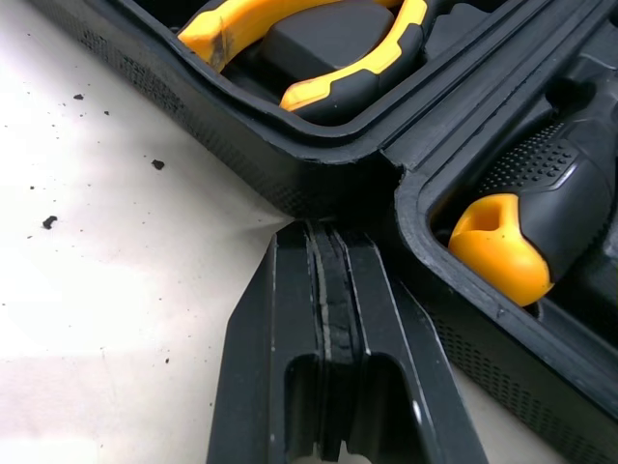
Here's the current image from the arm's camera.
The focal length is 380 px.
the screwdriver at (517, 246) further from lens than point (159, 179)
No.
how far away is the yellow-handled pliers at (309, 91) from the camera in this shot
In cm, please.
8.9 cm.
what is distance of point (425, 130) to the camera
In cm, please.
8.5 cm.
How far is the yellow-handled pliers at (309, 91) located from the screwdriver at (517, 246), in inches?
2.2 in.
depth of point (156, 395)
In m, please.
0.080 m.
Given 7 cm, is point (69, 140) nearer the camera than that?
No.
